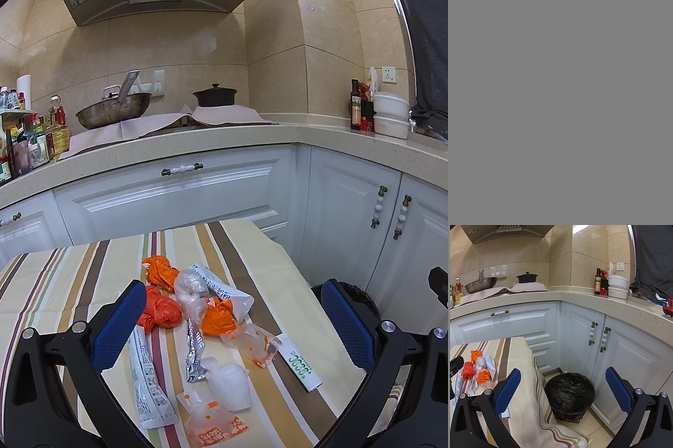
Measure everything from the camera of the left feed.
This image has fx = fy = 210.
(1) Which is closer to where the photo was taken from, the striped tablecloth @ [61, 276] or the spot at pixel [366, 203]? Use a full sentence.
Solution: When the striped tablecloth @ [61, 276] and the spot at pixel [366, 203] are compared by distance to the camera, the closer is the striped tablecloth @ [61, 276].
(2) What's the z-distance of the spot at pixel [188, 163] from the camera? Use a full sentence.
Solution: From where the picture was taken, the spot at pixel [188, 163] is about 57.7 centimeters away.
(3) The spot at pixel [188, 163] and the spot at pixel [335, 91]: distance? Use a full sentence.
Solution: The distance separating the spot at pixel [188, 163] and the spot at pixel [335, 91] is roughly 74.9 centimeters.
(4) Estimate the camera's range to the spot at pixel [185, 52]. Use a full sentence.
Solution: The spot at pixel [185, 52] appears at a camera distance of 84.9 centimeters.
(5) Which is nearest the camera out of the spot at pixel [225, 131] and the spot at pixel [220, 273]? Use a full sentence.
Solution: Out of the spot at pixel [225, 131] and the spot at pixel [220, 273], closest to the camera is the spot at pixel [220, 273].
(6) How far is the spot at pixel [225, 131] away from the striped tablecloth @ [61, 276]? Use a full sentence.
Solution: The vector from the spot at pixel [225, 131] to the striped tablecloth @ [61, 276] has a length of 55.8 centimeters.
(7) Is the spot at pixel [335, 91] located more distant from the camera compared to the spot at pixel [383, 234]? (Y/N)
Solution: Y
